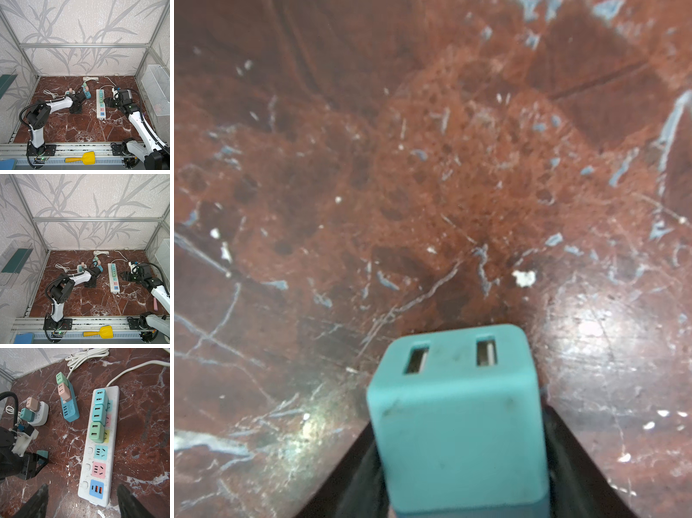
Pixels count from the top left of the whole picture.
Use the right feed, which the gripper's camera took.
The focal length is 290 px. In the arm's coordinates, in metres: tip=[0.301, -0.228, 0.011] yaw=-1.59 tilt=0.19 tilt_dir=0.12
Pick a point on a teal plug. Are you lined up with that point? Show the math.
Teal plug: pixel (452, 394)
Going straight down, the gripper lands at: (465, 425)
Offset right in the picture ≈ -0.003 m
Offset up in the picture ≈ 0.029 m
Picture right, in the arm's axes = (cos(yaw), sin(yaw)) = (cos(-1.59), sin(-1.59)) = (-0.019, -1.000)
Picture up, in the arm's axes = (-sin(yaw), cos(yaw)) = (1.000, -0.019)
Move = offset right × picture right + offset up × picture up = -0.003 × (-0.019, -1.000) + 0.029 × (1.000, -0.019) = (0.029, 0.002) m
Goal = tip + move = (0.301, -0.228) + (0.029, 0.002) = (0.330, -0.226) m
Distance to move = √(0.029² + 0.002²) = 0.029 m
Lined up (within 0.02 m)? 0.029 ≥ 0.02, so no
